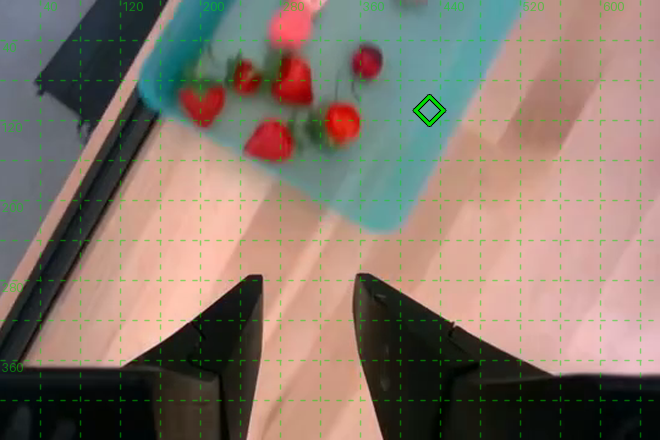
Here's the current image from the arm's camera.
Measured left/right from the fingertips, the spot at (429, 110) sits 11.2 centimetres to the right.
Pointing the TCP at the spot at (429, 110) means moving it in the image up.
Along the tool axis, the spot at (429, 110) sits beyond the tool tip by 22.8 centimetres.
